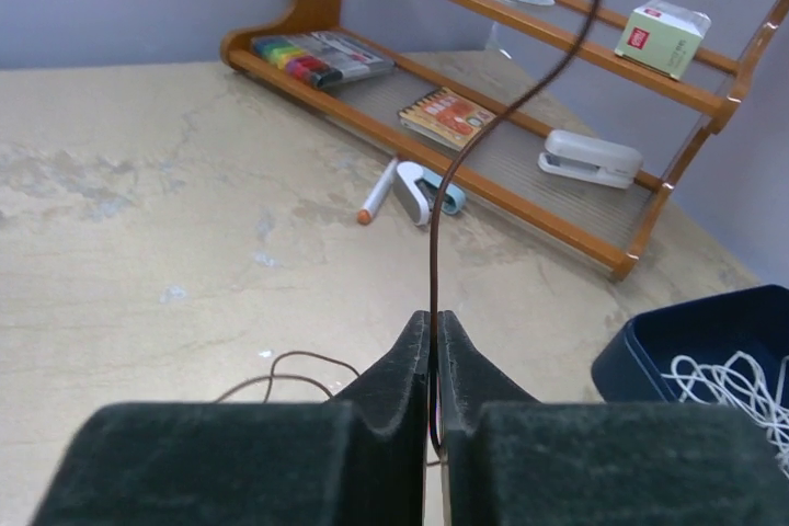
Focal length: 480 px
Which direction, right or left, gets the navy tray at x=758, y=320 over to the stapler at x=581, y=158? left
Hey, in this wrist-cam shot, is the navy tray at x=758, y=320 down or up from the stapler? down
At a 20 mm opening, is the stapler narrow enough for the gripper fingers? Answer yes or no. no
